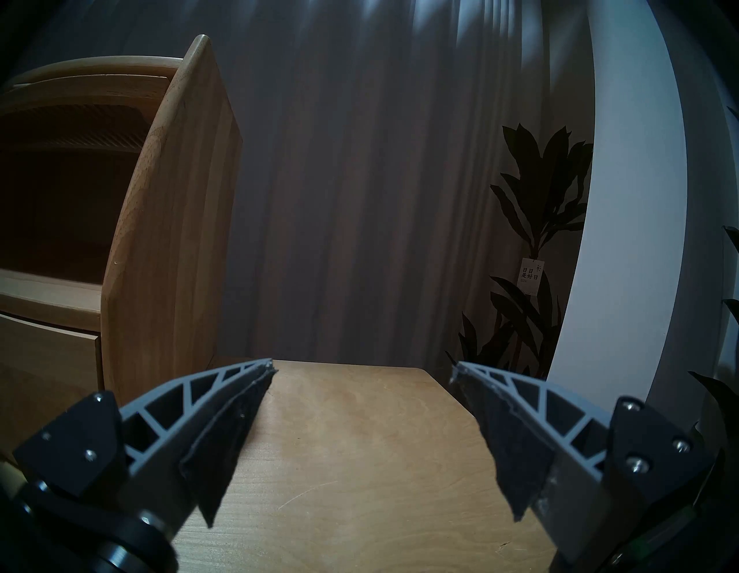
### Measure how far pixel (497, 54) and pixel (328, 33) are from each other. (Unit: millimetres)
Just about 826mm.

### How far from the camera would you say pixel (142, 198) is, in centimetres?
It's roughly 16.3cm from the lens.

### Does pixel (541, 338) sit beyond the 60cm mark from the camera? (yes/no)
Yes

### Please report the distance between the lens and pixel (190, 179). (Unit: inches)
About 9.7in.

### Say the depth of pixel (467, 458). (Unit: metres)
Pixel (467, 458) sits about 0.336m away.

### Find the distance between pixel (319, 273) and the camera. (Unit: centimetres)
108.0cm from the camera.

